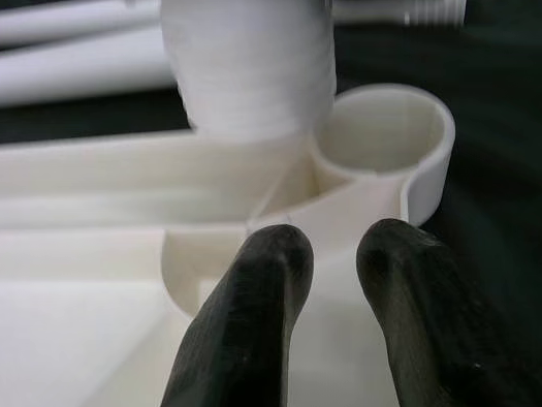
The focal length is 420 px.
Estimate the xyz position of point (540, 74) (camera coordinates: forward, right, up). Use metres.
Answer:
(0.255, 0.170, 0.081)

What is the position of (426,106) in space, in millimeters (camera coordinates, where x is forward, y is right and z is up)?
(196, 74, 46)

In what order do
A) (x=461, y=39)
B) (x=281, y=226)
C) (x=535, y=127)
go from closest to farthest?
(x=281, y=226), (x=535, y=127), (x=461, y=39)

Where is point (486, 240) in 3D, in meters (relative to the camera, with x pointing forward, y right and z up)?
(0.172, 0.092, -0.016)

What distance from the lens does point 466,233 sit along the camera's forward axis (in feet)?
0.57

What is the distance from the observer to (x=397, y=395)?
0.251 ft

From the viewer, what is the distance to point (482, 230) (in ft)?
0.57

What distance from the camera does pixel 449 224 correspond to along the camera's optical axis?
7.08 inches

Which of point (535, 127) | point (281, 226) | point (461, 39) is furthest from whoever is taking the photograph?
point (461, 39)

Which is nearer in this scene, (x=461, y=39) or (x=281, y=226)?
(x=281, y=226)

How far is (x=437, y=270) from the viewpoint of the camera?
68mm

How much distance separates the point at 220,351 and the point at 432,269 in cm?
3.7

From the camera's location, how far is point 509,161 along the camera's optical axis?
0.662 ft

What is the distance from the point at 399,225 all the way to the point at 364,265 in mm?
12

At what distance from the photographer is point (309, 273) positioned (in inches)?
3.73

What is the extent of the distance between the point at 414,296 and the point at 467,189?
0.15m

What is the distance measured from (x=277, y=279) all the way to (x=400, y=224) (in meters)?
0.03

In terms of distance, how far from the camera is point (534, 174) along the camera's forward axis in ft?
0.63

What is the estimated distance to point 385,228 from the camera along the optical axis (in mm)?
89
